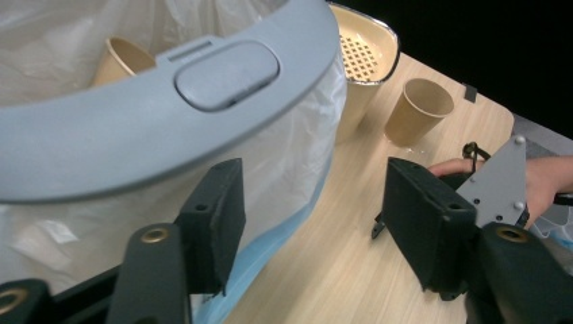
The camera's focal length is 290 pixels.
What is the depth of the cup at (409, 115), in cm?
39.7
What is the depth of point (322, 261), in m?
0.326
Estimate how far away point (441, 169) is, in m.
0.306
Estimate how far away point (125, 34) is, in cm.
23.9
